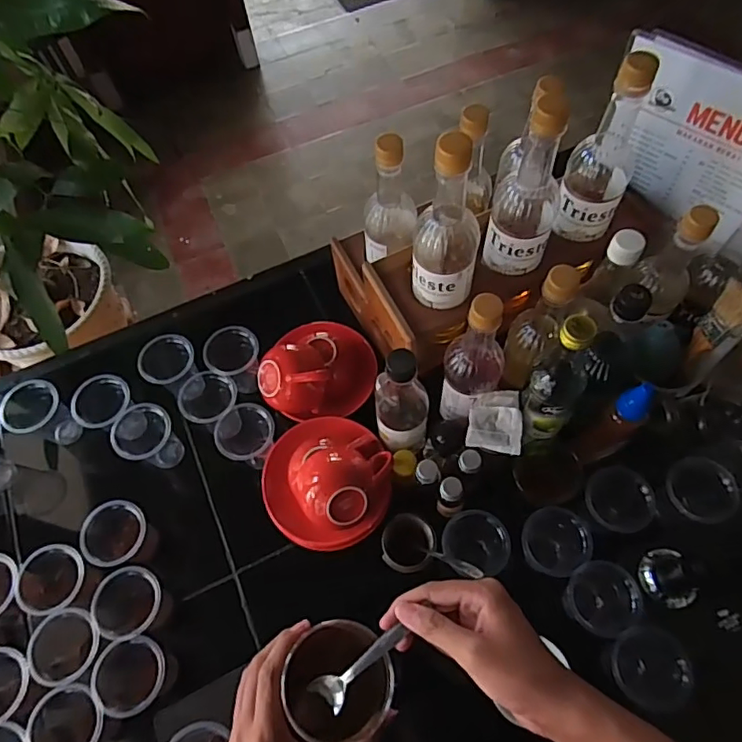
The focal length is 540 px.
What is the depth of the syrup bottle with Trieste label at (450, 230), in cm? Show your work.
Endpoints: (467, 134), (435, 310)
Physical span ≈ 17.4 cm
Apparent span = sqrt((467 - 435)^2 + (310 - 134)^2) = 179 px
Distance = focal length * physical span / apparent span = 540 * 17.4 / 179 = 52.5 cm
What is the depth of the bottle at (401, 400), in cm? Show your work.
Endpoints: (398, 348), (404, 449)
Physical span ≈ 11.6 cm
Apparent span = sqrt((404 - 398)^2 + (449 - 348)^2) = 101 px
Distance = focal length * physical span / apparent span = 540 * 11.6 / 101 = 62.0 cm
